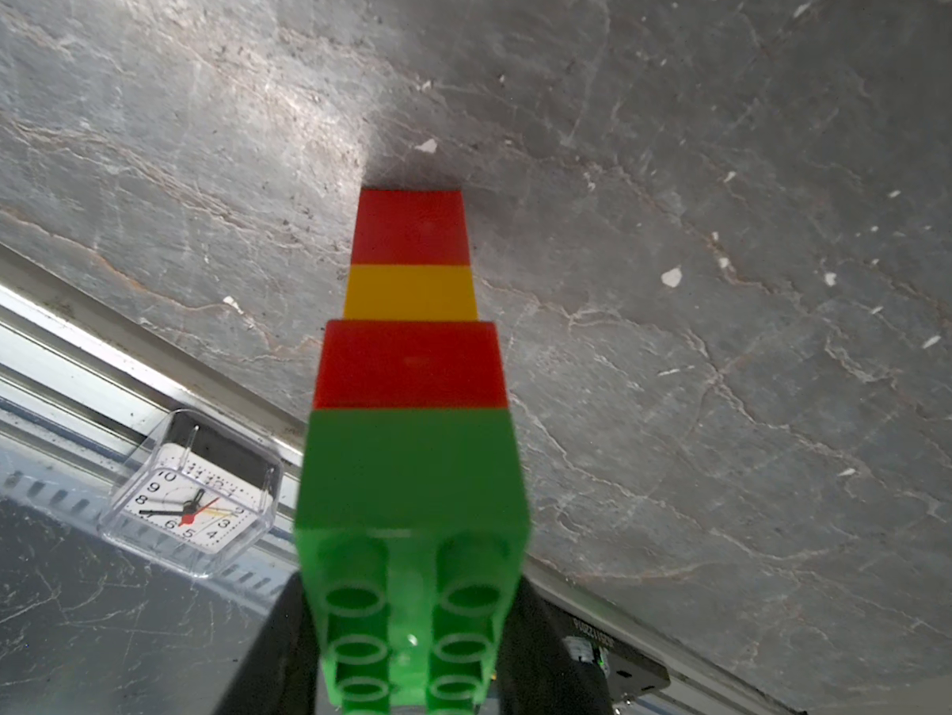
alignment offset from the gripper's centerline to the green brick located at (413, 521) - Left by 0.1 cm, up by 3.1 cm.
